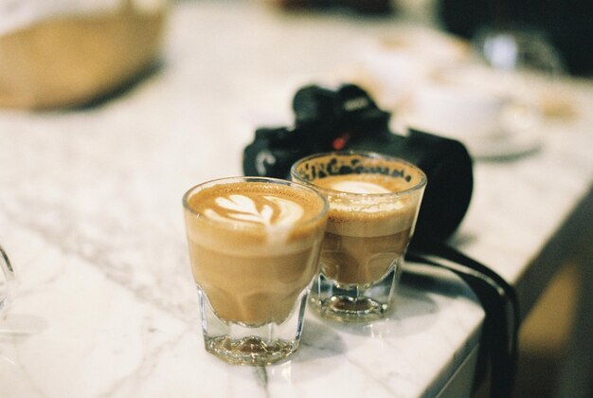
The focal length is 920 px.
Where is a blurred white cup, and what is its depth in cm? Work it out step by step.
Location: (457, 111)
Opposite edges: (411, 106), (502, 117)
Apparent span = sqrt((502 - 411)^2 + (117 - 106)^2) = 92 px
True span ≈ 8.2 cm
Distance from the camera = focal length * true span / apparent span = 920 * 8.2 / 92 = 82.0 cm
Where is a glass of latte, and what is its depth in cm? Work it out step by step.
Location: (253, 262)
Opposite edges: (251, 363), (255, 177)
Apparent span = sqrt((255 - 251)^2 + (363 - 177)^2) = 186 px
True span ≈ 9.6 cm
Distance from the camera = focal length * true span / apparent span = 920 * 9.6 / 186 = 47.5 cm
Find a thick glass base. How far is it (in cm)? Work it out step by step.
Location: (252, 336)
Opposite edges: (204, 336), (300, 334)
Apparent span = sqrt((300 - 204)^2 + (336 - 334)^2) = 96 px
True span ≈ 5.1 cm
Distance from the camera = focal length * true span / apparent span = 920 * 5.1 / 96 = 48.9 cm
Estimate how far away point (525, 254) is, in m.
0.619
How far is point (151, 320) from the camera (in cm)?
51.8
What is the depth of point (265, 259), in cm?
45.6
